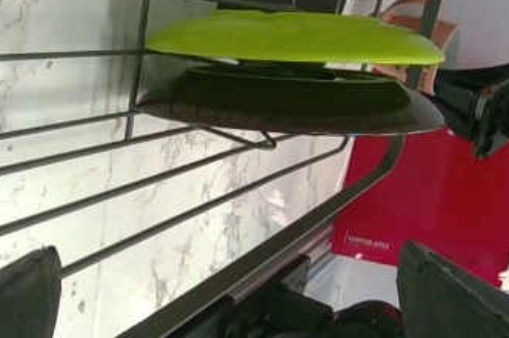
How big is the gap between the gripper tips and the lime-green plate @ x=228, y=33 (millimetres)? roughly 139 mm
